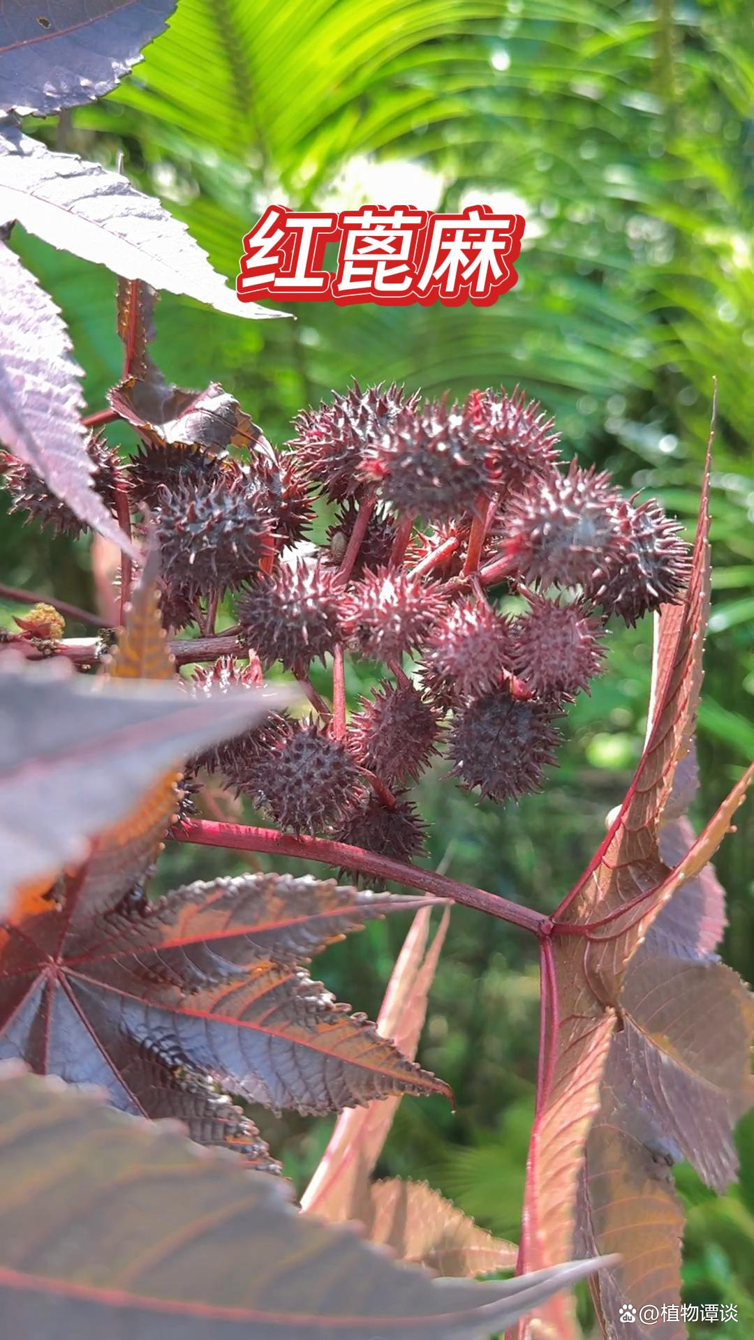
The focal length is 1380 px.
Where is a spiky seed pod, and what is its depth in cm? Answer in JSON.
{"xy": [431, 461], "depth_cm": 25.5}
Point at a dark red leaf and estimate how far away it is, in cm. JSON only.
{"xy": [376, 1119], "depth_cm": 32.9}
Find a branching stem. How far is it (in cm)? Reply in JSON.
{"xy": [359, 865], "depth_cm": 26.8}
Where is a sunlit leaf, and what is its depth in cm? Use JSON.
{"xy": [432, 1230], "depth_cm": 29.8}
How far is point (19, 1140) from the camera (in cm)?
17.0
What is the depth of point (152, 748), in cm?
15.1
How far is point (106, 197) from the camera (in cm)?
27.5
